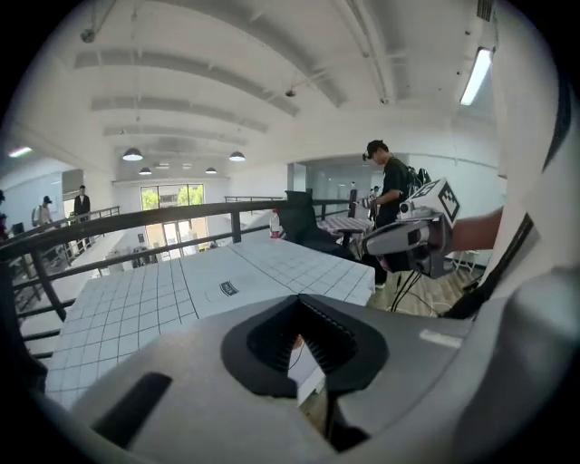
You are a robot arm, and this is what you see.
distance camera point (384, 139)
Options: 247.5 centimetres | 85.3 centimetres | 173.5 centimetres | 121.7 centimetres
247.5 centimetres

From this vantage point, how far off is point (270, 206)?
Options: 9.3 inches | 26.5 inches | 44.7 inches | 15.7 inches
44.7 inches

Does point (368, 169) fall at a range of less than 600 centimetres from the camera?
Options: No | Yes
Yes

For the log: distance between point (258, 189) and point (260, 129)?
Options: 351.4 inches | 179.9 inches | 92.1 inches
92.1 inches

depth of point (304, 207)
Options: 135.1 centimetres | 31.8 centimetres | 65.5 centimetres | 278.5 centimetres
135.1 centimetres

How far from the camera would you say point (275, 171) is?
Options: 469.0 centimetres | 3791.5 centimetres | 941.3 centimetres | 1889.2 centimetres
469.0 centimetres

